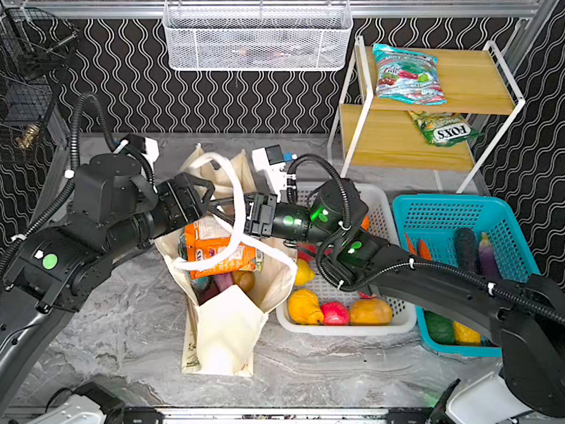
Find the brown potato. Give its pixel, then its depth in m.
(246, 279), 0.857 m
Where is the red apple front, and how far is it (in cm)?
(334, 313), 83.2 cm
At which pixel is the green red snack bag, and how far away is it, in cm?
(410, 77), 82.0 cm
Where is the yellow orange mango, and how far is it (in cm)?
(363, 311), 84.3 cm
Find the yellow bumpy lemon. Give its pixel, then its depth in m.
(304, 308), 0.845 m
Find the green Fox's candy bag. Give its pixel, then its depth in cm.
(443, 129), 97.8 cm
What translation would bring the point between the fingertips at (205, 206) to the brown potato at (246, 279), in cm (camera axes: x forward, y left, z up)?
19.7, -6.4, -15.9
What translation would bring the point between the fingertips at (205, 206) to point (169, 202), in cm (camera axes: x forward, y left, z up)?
-10.0, 3.9, 1.1
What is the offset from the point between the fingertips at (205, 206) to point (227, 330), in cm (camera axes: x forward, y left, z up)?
9.8, -3.1, -22.7
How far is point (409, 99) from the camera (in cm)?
80.7
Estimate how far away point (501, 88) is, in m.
0.855
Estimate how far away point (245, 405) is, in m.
0.795
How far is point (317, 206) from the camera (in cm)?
58.2
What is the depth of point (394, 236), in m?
0.902
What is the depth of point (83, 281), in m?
0.435
